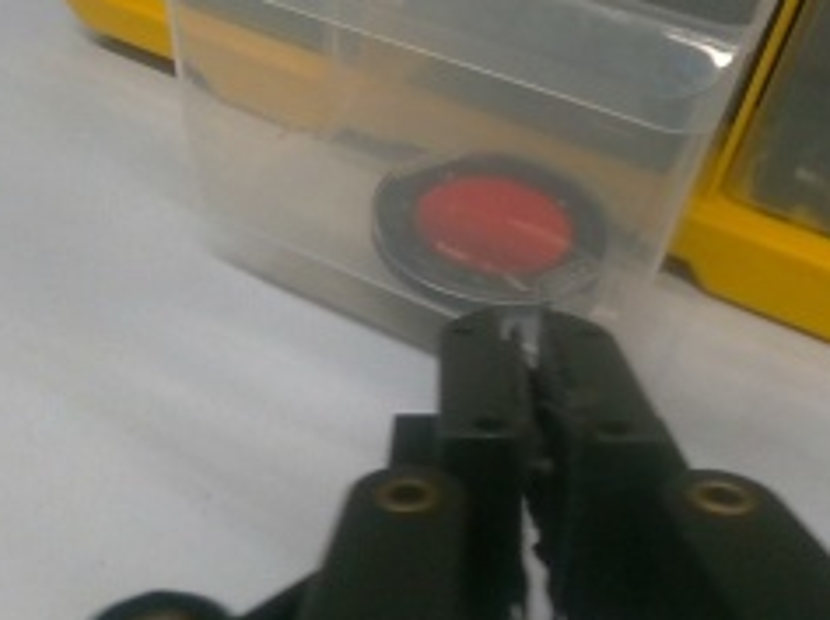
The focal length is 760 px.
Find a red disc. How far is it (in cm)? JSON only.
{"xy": [488, 222], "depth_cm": 16.2}
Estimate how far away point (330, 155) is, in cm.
16.4
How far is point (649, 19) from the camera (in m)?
0.112
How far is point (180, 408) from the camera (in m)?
0.180
